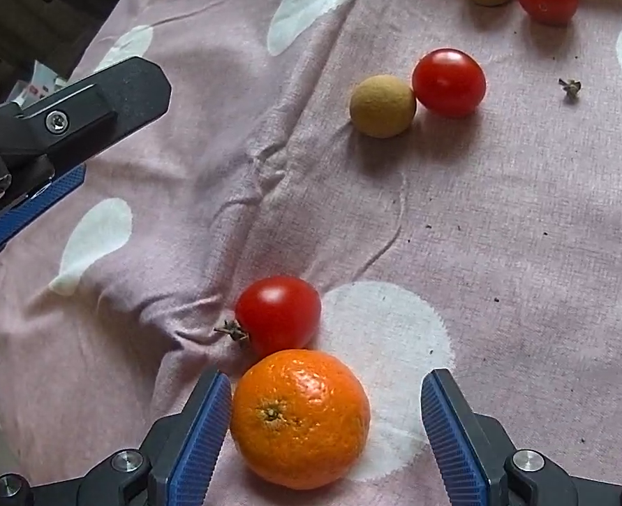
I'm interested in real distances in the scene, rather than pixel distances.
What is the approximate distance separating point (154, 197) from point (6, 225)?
3.99 inches

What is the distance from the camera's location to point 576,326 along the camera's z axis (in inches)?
4.48

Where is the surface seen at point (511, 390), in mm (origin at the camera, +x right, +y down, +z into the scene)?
(61, 42, 117)

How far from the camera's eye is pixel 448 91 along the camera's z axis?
14.6 cm

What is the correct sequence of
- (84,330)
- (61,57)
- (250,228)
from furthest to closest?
(61,57)
(84,330)
(250,228)

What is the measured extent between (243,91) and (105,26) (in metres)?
0.28

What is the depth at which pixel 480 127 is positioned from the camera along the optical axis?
15.4cm

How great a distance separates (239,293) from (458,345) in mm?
76

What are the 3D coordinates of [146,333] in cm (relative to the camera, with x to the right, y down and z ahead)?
(-6.3, 3.0, 15.5)

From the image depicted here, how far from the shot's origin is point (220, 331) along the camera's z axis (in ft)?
0.47

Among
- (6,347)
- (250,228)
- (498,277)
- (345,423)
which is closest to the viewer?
(345,423)

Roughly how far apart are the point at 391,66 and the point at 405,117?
0.04 meters

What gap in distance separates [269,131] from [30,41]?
6.910ft

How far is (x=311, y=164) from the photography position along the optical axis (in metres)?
0.16

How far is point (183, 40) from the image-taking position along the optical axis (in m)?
0.27

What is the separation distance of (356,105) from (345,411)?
11.1 centimetres

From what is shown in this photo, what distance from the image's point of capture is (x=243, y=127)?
0.18m

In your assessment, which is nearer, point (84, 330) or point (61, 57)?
point (84, 330)

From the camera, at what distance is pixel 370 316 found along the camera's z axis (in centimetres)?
14.6

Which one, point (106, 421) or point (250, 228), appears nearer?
point (250, 228)

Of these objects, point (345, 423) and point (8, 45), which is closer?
point (345, 423)

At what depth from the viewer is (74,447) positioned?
186mm

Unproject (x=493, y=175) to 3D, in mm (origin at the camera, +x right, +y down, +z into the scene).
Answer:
(66, -29, 145)
